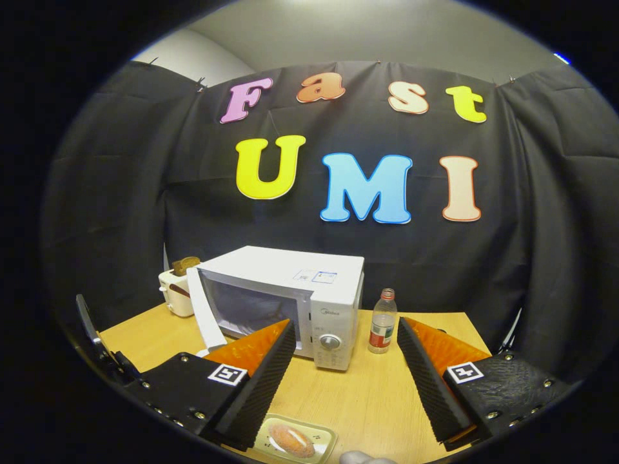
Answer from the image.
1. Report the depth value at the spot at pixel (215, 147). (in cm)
Approx. 87.0 centimetres
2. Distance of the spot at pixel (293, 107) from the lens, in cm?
Approx. 77.9 centimetres
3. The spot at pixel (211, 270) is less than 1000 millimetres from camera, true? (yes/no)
Yes
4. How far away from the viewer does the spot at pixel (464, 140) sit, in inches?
Approx. 22.6 inches
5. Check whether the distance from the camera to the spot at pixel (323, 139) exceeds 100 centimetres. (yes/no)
No
